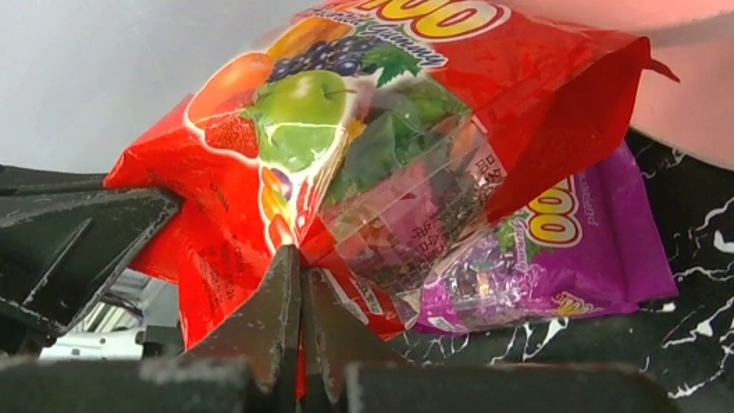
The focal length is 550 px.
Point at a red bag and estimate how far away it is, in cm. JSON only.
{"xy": [414, 109], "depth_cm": 15.0}
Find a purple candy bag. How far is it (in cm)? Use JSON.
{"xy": [581, 253], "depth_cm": 31.4}
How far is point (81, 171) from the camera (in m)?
0.710
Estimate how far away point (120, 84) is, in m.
0.637
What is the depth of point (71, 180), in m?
0.225
